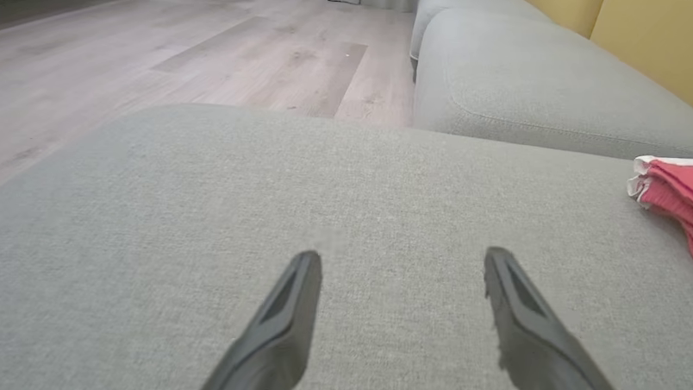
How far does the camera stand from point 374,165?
0.38 metres

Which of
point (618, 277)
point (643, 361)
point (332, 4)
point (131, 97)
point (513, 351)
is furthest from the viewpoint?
point (332, 4)

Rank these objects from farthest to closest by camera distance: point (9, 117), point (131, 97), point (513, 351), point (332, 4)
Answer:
point (332, 4) → point (131, 97) → point (9, 117) → point (513, 351)

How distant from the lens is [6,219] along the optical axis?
30.6cm

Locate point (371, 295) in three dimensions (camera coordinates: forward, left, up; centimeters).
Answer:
(24.4, -1.5, -5.9)

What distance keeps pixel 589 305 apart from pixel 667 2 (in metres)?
1.23

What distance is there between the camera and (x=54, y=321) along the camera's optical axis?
8.98 inches

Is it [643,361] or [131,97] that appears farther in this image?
[131,97]

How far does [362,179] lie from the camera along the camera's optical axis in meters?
0.36

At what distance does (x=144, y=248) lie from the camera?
27.4 cm

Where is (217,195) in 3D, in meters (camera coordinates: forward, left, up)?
(0.326, 0.094, -0.001)

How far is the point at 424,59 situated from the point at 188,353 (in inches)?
47.07

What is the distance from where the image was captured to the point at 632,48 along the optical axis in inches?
46.93

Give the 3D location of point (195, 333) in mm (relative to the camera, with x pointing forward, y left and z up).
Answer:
(222, 77, -71)

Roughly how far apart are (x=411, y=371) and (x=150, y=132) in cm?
34.7

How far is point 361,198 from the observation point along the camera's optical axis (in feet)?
1.08

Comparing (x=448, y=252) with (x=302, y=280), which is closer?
(x=302, y=280)

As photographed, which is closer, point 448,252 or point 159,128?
point 448,252

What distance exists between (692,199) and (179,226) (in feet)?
1.22

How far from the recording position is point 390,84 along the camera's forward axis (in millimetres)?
1859

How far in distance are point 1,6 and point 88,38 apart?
76.4cm

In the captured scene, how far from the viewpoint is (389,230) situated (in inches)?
11.63

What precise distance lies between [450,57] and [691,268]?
0.77m
